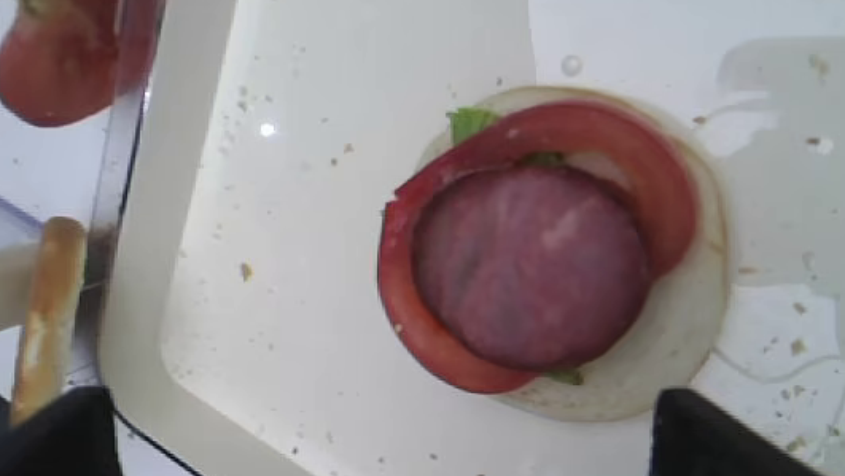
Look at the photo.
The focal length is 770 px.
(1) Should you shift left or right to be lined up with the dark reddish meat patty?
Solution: Right.
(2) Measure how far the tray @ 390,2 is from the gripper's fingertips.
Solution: 15.9 cm.
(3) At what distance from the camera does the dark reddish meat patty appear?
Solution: 19.6 cm.
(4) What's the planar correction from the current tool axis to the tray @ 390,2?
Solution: Right by 0.3 cm, then up by 5.2 cm.
